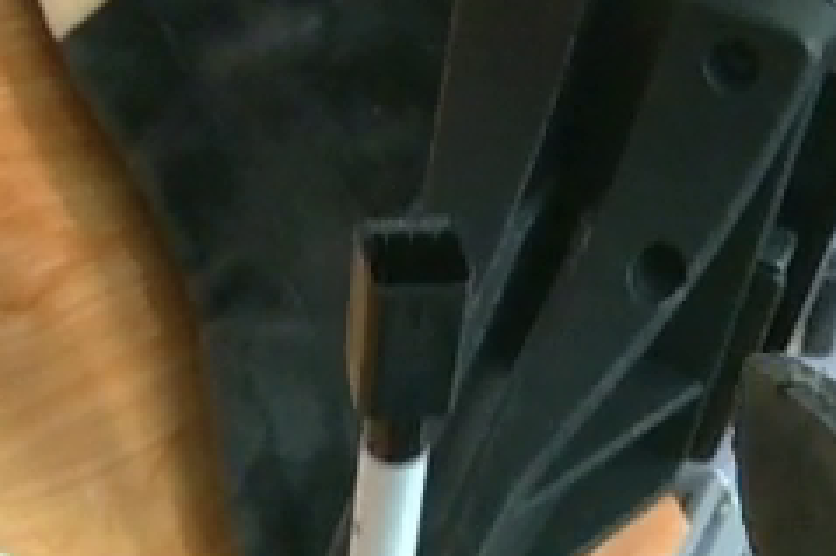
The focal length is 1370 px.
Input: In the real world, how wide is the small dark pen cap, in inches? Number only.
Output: 0.5
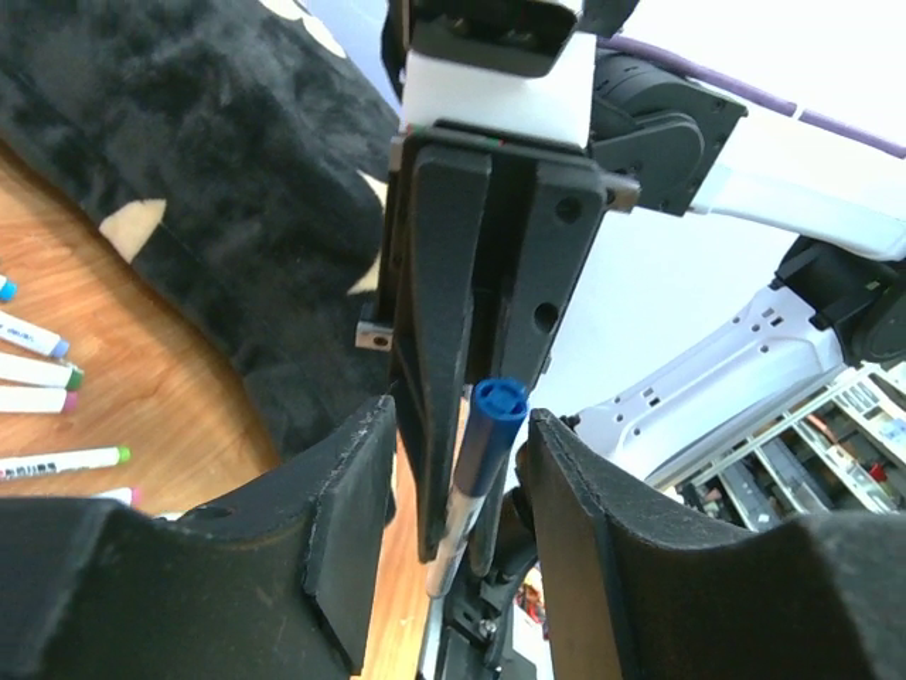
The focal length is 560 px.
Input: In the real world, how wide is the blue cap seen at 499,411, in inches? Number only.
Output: 0.4
